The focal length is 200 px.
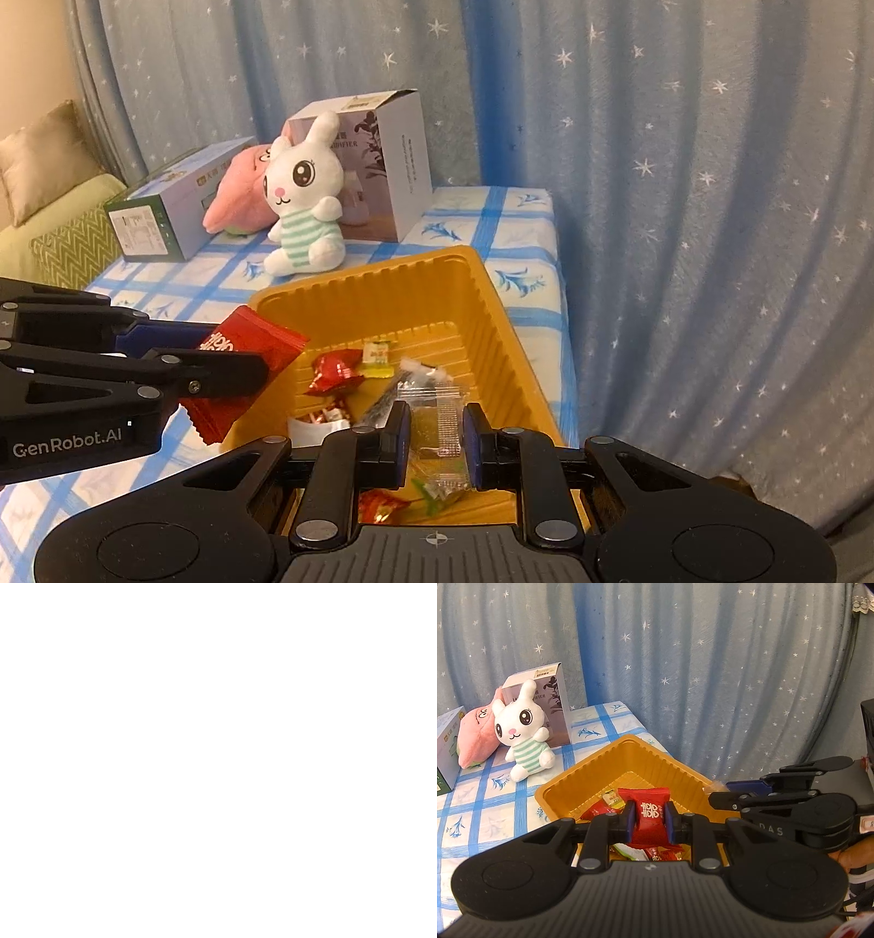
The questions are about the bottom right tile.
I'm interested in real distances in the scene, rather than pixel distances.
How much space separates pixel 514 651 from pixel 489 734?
1.064 feet

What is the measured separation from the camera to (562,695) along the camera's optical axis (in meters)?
0.43

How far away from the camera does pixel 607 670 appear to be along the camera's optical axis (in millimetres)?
621

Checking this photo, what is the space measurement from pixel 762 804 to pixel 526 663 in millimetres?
657

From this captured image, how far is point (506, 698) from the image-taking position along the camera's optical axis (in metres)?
0.36

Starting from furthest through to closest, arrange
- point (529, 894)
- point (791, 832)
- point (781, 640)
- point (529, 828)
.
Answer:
point (781, 640), point (529, 828), point (791, 832), point (529, 894)

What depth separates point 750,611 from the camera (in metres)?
0.52

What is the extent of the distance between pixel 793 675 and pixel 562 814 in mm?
997

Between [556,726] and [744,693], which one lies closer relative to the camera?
[556,726]

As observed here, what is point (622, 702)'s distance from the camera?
0.69 m

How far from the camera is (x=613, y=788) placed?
0.37 metres

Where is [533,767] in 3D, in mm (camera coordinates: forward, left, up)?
(373, 240, -25)

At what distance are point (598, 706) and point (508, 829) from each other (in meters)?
0.47

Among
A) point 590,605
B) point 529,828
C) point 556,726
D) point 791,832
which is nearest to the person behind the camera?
point 791,832

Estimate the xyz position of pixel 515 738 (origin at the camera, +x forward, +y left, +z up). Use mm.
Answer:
(339, 265, 34)

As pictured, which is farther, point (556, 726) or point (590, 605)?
point (590, 605)

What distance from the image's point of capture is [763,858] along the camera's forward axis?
2.22 inches

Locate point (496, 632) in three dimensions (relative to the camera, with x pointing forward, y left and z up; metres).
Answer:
(0.434, 0.510, 0.409)

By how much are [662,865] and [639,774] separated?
0.34 metres

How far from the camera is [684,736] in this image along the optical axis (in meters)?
0.77

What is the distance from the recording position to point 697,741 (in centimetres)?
81.1

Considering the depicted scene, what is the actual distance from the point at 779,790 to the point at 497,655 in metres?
0.81

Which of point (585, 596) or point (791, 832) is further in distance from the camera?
point (585, 596)
